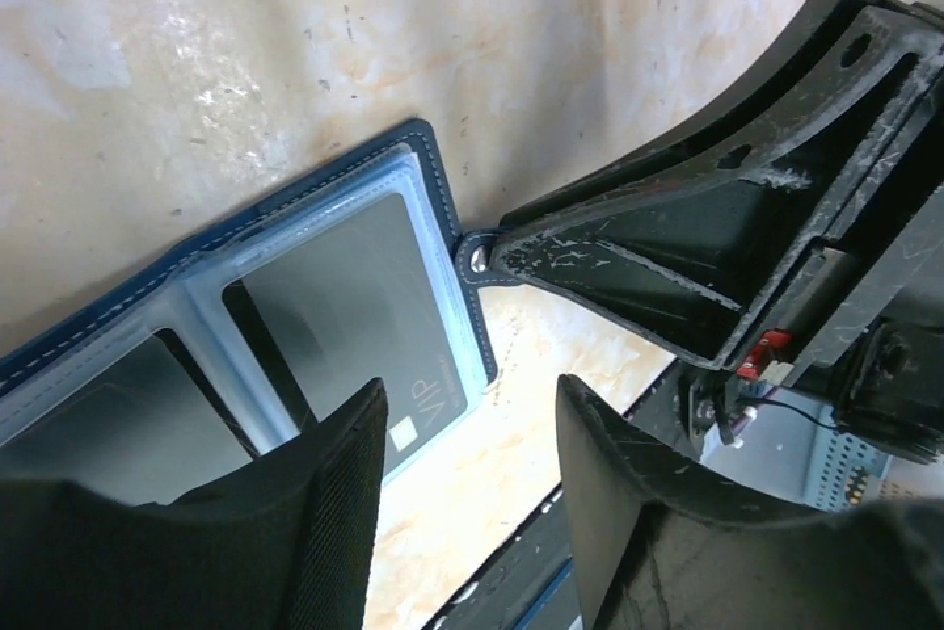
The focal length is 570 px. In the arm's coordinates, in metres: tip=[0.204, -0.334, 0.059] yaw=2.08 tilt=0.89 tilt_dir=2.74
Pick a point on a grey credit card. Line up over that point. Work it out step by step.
Grey credit card: pixel (336, 302)
Going straight down, the gripper lands at: (396, 349)
Gap right in the image ≈ -0.020 m
Gap up in the image ≈ 0.020 m
Image right, in the arm's axes = (cos(yaw), sin(yaw)) = (cos(2.08), sin(2.08)) = (-0.487, 0.873)
Image up, in the arm's axes = (-sin(yaw), cos(yaw)) = (-0.873, -0.487)
Move = gap right * image right + gap up * image up = -0.020 * (-0.487, 0.873) + 0.020 * (-0.873, -0.487) = (-0.008, -0.027) m
New position = tip + move = (0.204, -0.334) + (-0.008, -0.027) = (0.196, -0.361) m
Distance to move = sqrt((-0.008)^2 + (-0.027)^2) = 0.028 m
Lined up before the move (within 0.02 m)? 0.028 >= 0.02, so no
